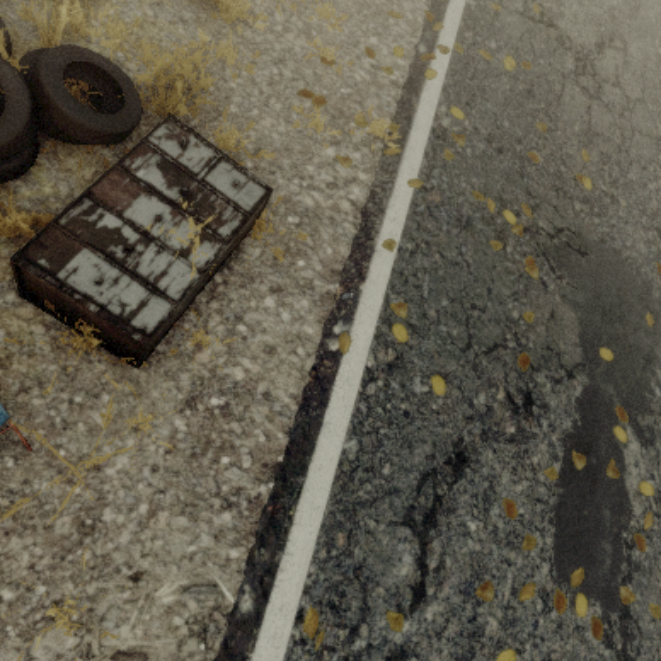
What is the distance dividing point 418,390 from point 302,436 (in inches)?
35.5

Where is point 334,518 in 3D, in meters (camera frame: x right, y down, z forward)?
(0.04, 1.15, 3.37)

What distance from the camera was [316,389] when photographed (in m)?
3.69

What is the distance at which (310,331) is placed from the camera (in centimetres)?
388

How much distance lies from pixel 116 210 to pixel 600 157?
16.0ft

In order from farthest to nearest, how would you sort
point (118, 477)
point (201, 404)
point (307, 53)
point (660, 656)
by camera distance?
point (307, 53) → point (660, 656) → point (201, 404) → point (118, 477)

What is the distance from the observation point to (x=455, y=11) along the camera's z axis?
5559 millimetres

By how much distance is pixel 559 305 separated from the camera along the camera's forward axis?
181 inches

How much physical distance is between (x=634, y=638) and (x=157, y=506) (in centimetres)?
343

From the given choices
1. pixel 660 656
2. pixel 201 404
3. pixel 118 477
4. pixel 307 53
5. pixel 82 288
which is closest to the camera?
pixel 82 288

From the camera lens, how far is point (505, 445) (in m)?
3.93

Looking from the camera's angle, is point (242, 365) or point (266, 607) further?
point (242, 365)

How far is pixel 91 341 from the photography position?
3219 mm

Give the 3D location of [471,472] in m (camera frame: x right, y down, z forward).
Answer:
(1.00, 1.00, 3.76)

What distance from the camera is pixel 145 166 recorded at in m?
3.30

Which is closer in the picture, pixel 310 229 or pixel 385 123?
pixel 310 229

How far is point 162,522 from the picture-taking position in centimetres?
320

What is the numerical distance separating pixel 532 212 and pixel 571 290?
2.68ft

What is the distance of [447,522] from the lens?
141 inches

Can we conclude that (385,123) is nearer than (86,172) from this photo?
No

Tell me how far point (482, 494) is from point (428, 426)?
0.61m

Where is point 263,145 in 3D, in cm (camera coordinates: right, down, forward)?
(-50, -144, 429)

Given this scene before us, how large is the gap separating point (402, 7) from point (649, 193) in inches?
130
